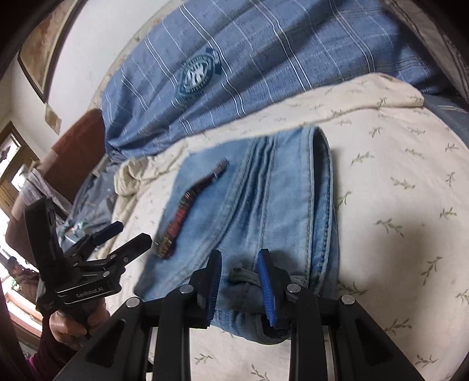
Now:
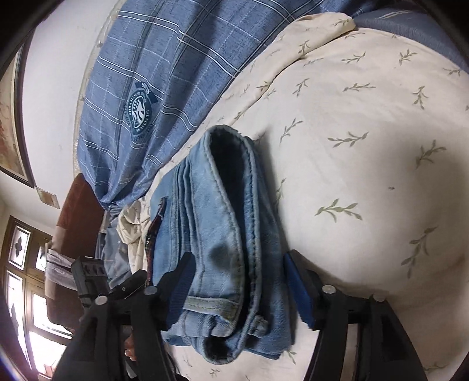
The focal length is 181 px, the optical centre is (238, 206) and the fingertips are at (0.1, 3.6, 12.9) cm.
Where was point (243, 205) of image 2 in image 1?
[319, 198]
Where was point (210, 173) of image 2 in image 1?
[306, 162]
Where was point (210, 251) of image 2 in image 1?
[277, 229]
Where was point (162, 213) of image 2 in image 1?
[219, 174]
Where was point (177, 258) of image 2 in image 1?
[226, 224]
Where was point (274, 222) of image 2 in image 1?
[335, 221]
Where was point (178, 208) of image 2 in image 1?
[247, 176]
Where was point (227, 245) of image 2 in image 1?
[299, 228]
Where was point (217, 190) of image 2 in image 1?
[308, 179]
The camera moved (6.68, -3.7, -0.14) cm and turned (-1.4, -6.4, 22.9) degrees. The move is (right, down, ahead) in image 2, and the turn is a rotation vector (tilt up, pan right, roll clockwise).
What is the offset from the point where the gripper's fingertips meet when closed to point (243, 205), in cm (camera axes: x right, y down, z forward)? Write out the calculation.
Same point in image 1: (319, 198)
Lens distortion: small
With the camera's turn undone = (319, 198) rotated by (1.4, 6.4, -22.9) degrees = (333, 156)
Parallax in x = 333 - 243 = 90 px
Pixels from centre = 333 - 238 = 95 px
Depth = (focal length * move right - pixels from centre * move ahead) / parallax = (181 * 6.68 - 95 * (-0.14)) / 90 = (1209.08 - (-13.3)) / 90 = 1222.38 / 90 = 13.6 cm
Right of the camera = (x - centre x) * depth / focal length = (243 - 238) * 13.6 / 181 = 0.4 cm
Down from the camera = (y - centre y) * depth / focal length = (205 - 206) * 13.6 / 181 = -0.1 cm
From the fingertips = (right, down, depth) - fingertips = (0.4, -0.1, 13.6) - (0.1, 3.6, 12.9) = (0.3, -3.7, 0.7) cm
Would the fingertips close on that exact spot? no
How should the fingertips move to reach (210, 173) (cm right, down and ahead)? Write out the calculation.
Same point in image 1: (306, 162)
Lens distortion: small
With the camera's turn undone = (306, 162) rotated by (1.4, 6.4, -22.9) degrees = (305, 127)
Parallax in x = 305 - 210 = 95 px
Pixels from centre = 305 - 238 = 67 px
Depth = (focal length * move right - pixels from centre * move ahead) / parallax = (181 * 6.68 - 67 * (-0.14)) / 95 = (1209.08 - (-9.38)) / 95 = 1218.46 / 95 = 12.8 cm
Right of the camera = (x - centre x) * depth / focal length = (210 - 238) * 12.8 / 181 = -2.0 cm
Down from the camera = (y - centre y) * depth / focal length = (173 - 206) * 12.8 / 181 = -2.3 cm
From the fingertips = (right, down, depth) - fingertips = (-2.0, -2.3, 12.8) - (0.1, 3.6, 12.9) = (-2.1, -5.9, -0.1) cm
Would the fingertips close on that exact spot? no
